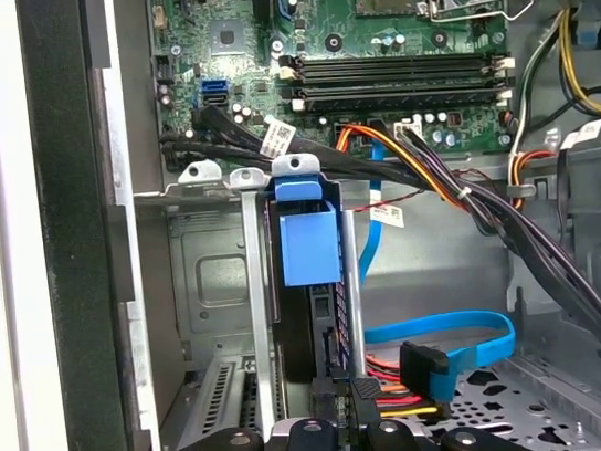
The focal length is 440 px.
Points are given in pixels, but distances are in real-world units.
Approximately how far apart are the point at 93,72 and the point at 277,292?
9.7cm

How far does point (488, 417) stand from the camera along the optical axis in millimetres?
233

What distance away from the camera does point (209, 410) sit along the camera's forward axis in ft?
0.763

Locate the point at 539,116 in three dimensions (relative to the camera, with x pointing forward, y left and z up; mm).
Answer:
(323, -181, 82)

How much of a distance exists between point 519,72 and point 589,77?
0.059 m

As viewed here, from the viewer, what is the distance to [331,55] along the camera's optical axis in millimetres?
301

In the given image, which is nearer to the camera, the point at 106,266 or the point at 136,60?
the point at 106,266

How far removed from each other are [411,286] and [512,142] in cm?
12.8

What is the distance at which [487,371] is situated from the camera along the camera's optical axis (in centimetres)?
29.3

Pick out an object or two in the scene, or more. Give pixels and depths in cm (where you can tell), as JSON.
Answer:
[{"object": "blue data cable", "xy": [497, 347]}, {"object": "disk", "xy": [304, 241], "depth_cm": 16.2}, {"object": "grey drive cage", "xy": [253, 292], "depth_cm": 16.4}]

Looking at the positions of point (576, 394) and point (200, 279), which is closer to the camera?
point (576, 394)

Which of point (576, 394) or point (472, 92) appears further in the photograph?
point (472, 92)

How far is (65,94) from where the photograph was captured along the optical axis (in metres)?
0.138

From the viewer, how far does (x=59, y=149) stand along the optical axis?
0.138 meters

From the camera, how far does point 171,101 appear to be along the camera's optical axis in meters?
0.290

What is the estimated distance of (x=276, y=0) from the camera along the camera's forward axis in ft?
0.910

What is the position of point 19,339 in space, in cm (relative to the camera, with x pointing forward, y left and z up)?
(31.3, 19.9, -8.1)

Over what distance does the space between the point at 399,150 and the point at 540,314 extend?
0.157m
